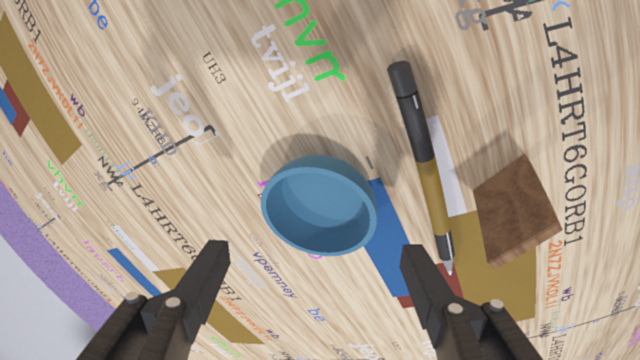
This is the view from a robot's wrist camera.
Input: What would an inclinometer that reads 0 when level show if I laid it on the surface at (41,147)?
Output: 0 deg
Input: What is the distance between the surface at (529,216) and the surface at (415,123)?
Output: 62 mm
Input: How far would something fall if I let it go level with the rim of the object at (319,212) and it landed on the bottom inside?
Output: 16 mm
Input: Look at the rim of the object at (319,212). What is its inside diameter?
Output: 53 mm
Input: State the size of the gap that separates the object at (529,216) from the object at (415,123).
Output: 15 mm
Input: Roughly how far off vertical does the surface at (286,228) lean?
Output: 7 deg
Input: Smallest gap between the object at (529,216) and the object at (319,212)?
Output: 49 mm
